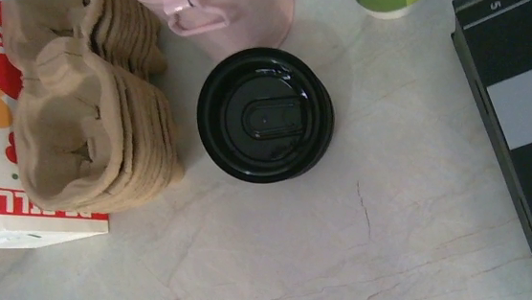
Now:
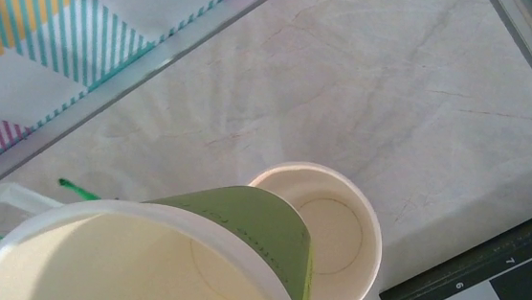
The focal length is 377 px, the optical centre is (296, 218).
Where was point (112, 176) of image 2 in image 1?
out of view
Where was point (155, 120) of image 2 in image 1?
out of view
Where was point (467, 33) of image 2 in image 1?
out of view
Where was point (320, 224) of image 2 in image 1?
out of view
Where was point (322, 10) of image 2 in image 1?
out of view
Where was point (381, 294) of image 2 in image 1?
[454, 33]
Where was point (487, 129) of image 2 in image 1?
out of view
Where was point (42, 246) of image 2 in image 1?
out of view
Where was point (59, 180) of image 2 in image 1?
out of view
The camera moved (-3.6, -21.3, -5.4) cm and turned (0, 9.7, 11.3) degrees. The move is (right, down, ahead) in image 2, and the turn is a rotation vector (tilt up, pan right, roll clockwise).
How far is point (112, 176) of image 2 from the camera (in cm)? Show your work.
Match in image 1: out of view, so can't triangulate
Depth by eye ≈ 39.2 cm
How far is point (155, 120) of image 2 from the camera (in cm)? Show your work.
Match in image 1: out of view, so can't triangulate
Depth by eye ≈ 38.3 cm
